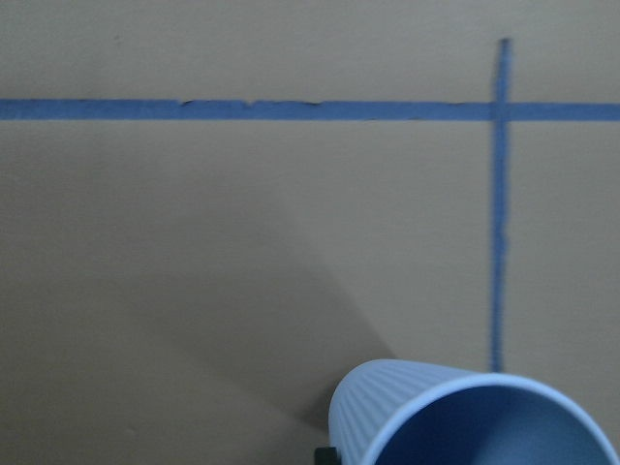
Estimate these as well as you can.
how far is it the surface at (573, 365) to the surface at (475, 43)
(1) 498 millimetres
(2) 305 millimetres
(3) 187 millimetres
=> 3
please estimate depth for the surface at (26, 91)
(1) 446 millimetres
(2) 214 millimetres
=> 2
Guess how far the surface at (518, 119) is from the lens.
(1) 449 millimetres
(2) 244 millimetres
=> 2
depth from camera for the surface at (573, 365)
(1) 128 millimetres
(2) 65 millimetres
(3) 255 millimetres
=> 3
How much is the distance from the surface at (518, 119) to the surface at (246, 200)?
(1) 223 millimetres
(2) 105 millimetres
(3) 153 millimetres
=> 3
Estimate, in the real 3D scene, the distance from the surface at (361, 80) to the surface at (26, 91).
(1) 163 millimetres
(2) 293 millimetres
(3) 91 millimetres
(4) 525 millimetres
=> 1
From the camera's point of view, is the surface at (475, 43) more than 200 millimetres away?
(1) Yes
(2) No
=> 1
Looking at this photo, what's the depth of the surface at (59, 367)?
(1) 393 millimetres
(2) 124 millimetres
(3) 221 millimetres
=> 3
